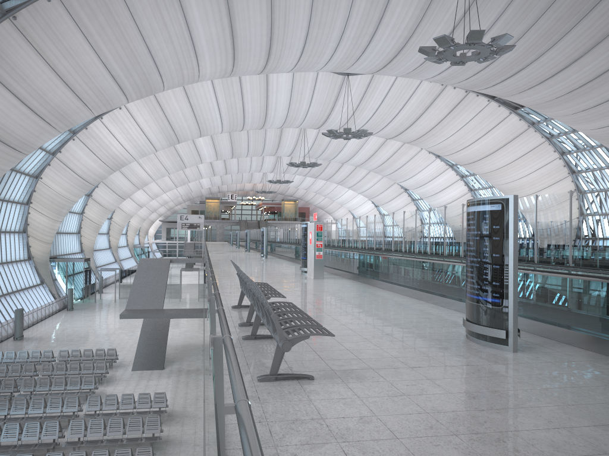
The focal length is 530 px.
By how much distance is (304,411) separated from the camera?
407cm

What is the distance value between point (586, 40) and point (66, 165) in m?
36.7

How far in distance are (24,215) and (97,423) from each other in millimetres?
31333

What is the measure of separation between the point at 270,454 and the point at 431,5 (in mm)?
27164

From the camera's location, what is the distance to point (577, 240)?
899 cm

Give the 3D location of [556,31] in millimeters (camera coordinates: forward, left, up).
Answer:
(27965, -13386, 10454)

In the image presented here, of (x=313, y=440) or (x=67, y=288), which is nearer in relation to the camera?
(x=313, y=440)

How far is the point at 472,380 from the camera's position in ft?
16.5

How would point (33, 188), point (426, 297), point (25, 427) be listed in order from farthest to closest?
point (33, 188), point (25, 427), point (426, 297)

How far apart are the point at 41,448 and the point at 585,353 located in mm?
14236

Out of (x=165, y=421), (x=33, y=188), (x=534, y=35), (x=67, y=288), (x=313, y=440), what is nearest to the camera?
(x=313, y=440)

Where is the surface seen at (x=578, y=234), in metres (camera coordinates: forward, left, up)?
(8.96, -4.66, -0.11)

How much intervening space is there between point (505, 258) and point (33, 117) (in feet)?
84.7

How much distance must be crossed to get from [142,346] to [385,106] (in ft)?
96.9

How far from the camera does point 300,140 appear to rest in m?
63.4

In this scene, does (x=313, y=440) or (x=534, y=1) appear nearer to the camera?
(x=313, y=440)

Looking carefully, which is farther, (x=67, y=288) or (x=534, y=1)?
(x=67, y=288)

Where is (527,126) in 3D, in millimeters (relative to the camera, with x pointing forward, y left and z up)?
(45981, -19470, 8892)

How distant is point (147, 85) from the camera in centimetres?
2873

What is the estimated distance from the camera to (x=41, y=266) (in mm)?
44327

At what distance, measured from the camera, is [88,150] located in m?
41.7

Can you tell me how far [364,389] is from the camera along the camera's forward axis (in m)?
4.69

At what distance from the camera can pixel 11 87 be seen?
2387cm
